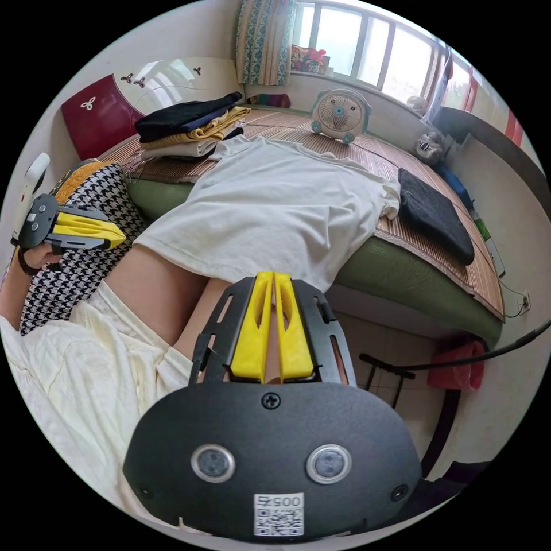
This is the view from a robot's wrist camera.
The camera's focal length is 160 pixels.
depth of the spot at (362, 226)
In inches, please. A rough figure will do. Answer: The spot at (362, 226) sits about 13 in away.
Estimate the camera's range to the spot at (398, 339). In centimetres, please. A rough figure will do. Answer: Roughly 75 cm from the viewpoint.
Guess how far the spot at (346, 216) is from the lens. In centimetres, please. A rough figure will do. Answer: Its depth is about 34 cm.
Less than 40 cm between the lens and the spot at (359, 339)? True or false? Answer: False.
